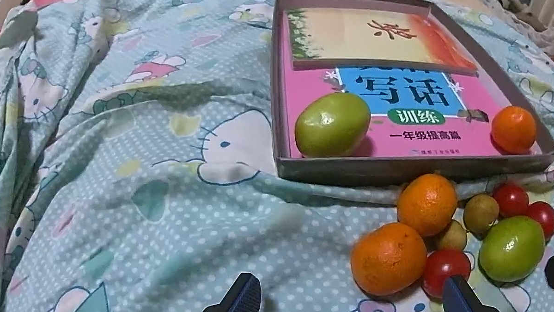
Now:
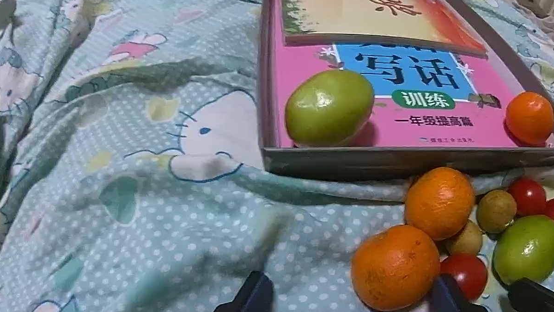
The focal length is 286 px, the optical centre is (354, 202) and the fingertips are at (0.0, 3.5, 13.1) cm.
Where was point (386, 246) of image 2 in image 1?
[380, 239]
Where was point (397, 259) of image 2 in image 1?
[388, 248]
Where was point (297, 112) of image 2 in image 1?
[305, 129]
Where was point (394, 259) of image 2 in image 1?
[386, 248]
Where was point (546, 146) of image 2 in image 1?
[529, 153]
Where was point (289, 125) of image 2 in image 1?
[298, 140]
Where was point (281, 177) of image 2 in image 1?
[292, 182]
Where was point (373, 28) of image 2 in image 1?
[372, 52]
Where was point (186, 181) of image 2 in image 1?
[212, 184]
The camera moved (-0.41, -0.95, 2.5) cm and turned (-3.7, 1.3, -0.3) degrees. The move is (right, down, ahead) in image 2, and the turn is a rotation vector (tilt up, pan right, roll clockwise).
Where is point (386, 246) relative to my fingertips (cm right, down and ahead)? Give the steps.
Match in image 1: (380, 239)
Lens distortion: small
With the camera's turn undone = (380, 239) rotated by (3.7, -1.3, 0.3) degrees = (373, 220)
Disparity in y = 220 - 246 = -26 px
Pixels from centre = 220 - 202 = 18 px
Depth = (focal length * move down - pixels from centre * move ahead) / disparity = (286 * (-0.95) - 18 * 2.5) / (-26) = (-271.7 - 45) / (-26) = -316.7 / (-26) = 12.2 cm
Right of the camera = (x - centre x) * depth / focal length = (386 - 354) * 12.2 / 286 = 1.4 cm
Down from the camera = (y - centre y) * depth / focal length = (246 - 202) * 12.2 / 286 = 1.9 cm
From the fingertips = (right, down, depth) - fingertips = (1.4, 1.9, 12.2) - (0.0, 3.5, 13.1) = (1.4, -1.6, -0.9) cm
Between the fingers? maybe
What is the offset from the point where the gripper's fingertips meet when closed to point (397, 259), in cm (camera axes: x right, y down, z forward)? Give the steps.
Match in image 1: (388, 248)
Lens distortion: small
With the camera's turn undone = (388, 248) rotated by (3.7, -1.3, 0.3) degrees = (381, 229)
Disparity in y = 229 - 259 = -30 px
Pixels from centre = 229 - 202 = 27 px
Depth = (focal length * move down - pixels from centre * move ahead) / disparity = (286 * (-0.95) - 27 * 2.5) / (-30) = (-271.7 - 67.5) / (-30) = -339.2 / (-30) = 11.3 cm
Right of the camera = (x - centre x) * depth / focal length = (397 - 354) * 11.3 / 286 = 1.7 cm
Down from the camera = (y - centre y) * depth / focal length = (259 - 202) * 11.3 / 286 = 2.3 cm
From the fingertips = (right, down, depth) - fingertips = (1.7, 2.3, 11.3) - (0.0, 3.5, 13.1) = (1.7, -1.2, -1.8) cm
Between the fingers? maybe
